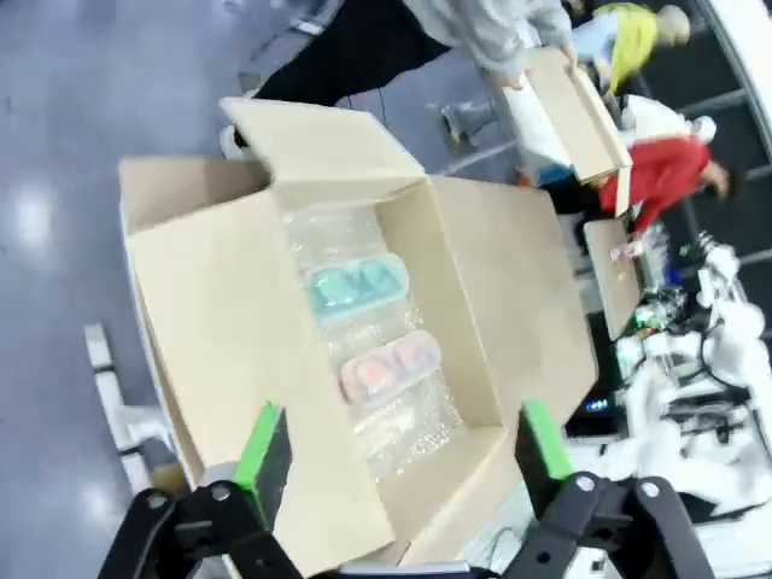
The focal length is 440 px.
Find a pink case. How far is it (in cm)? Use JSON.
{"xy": [374, 376], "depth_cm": 54.1}
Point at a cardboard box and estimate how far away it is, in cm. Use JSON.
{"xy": [234, 344], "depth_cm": 33.3}
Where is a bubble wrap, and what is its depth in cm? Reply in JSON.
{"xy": [411, 425], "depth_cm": 56.5}
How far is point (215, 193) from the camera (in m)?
0.425
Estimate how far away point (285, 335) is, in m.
0.355
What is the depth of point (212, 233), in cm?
33.9
